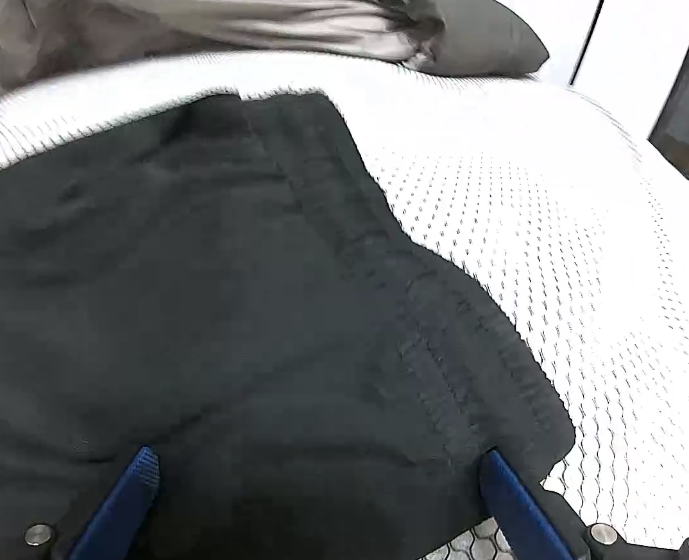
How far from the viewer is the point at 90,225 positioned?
0.15m

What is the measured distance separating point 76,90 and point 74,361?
595mm

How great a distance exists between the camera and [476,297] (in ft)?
0.50

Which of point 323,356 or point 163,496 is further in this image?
point 323,356

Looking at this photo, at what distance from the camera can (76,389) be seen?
0.10 meters

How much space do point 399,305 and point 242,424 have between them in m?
0.07

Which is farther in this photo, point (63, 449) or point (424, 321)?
point (424, 321)

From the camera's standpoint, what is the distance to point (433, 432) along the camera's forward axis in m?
0.11

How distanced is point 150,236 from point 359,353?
98 mm

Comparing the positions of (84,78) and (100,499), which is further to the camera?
(84,78)

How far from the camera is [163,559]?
0.08m

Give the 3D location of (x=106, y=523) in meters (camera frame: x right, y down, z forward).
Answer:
(-0.048, 0.047, 0.058)

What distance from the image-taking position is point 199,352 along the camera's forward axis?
11.7cm

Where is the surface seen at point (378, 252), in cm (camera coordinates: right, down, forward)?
(1.4, -1.1, 16.0)

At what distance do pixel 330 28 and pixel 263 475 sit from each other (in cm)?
70.2

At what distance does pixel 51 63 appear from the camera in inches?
20.94

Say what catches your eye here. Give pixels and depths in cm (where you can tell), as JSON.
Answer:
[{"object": "mattress", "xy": [593, 260]}, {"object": "pants", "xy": [111, 318], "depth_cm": 12.1}, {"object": "stitched elastic waistband", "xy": [439, 337], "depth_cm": 13.6}]

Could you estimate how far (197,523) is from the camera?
0.08 m
